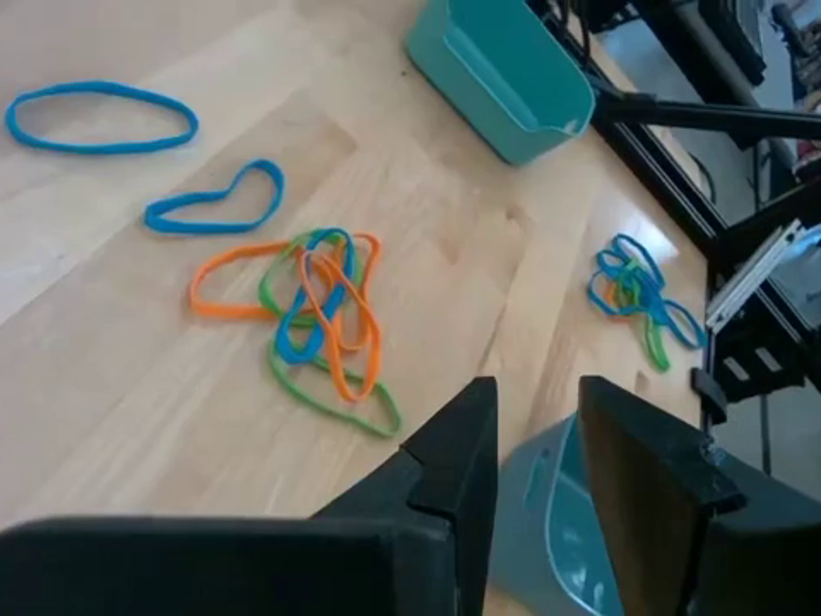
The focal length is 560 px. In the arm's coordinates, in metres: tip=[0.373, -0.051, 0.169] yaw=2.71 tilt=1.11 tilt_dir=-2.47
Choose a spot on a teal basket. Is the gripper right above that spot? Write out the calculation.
Teal basket: pixel (486, 52)
Going straight down, the gripper lands at: (218, 541)
Error right in the image ≈ 0.109 m
Error up in the image ≈ 0.409 m
Image right, in the arm's axes = (cos(yaw), sin(yaw)) = (cos(2.71), sin(2.71)) = (-0.908, 0.418)
Image up, in the arm's axes = (-sin(yaw), cos(yaw)) = (-0.418, -0.908)
Move = error right × image right + error up × image up = 0.109 × (-0.908, 0.418) + 0.409 × (-0.418, -0.908) = (-0.270, -0.326) m
New position = tip + move = (0.373, -0.051) + (-0.270, -0.326) = (0.103, -0.377) m
Length of the move = √((-0.270)² + (-0.326)²) = 0.423 m
Lined up (within 0.02 m)? 0.423 ≥ 0.02, so no
